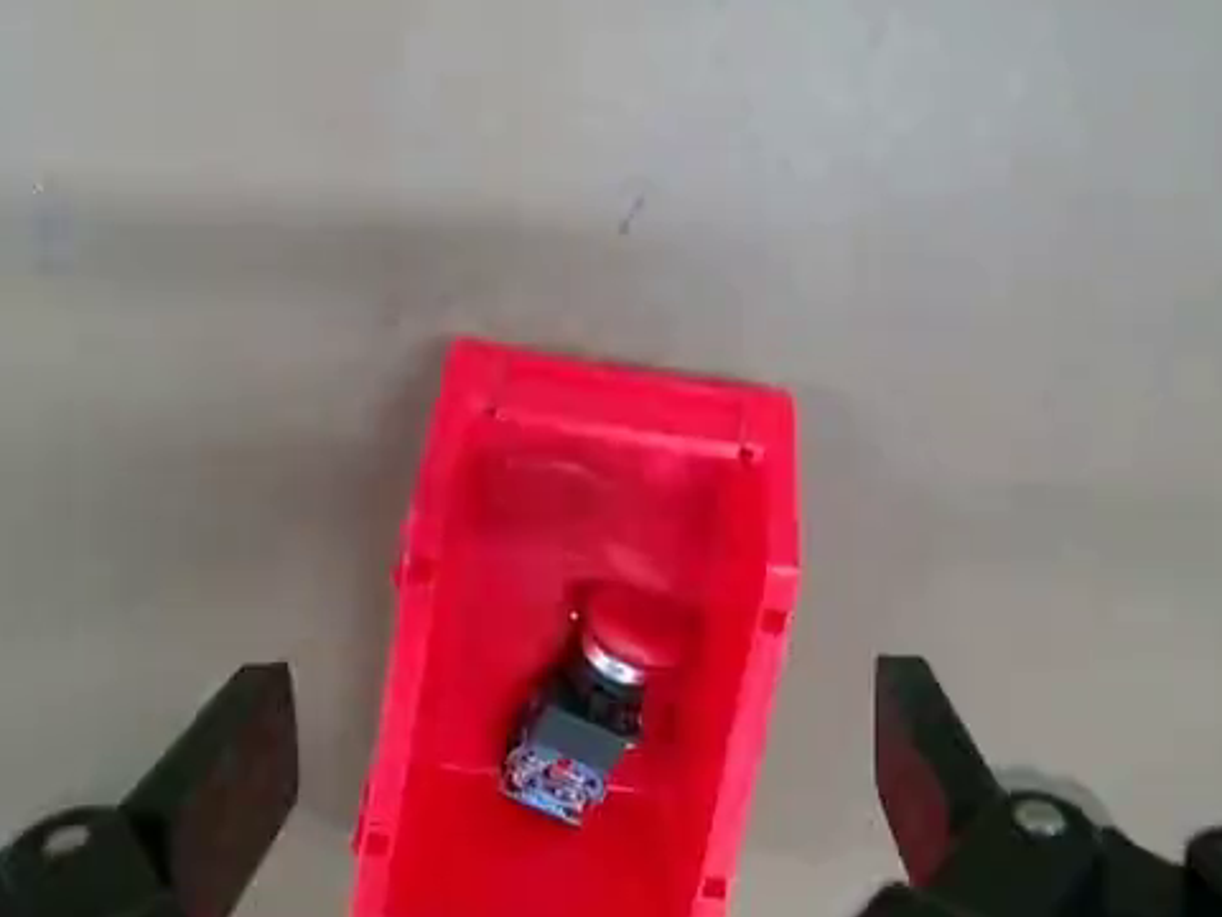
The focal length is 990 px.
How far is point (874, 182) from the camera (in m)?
0.341
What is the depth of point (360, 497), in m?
0.349
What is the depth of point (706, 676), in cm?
32.3
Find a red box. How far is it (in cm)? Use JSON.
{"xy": [568, 475], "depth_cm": 34.2}
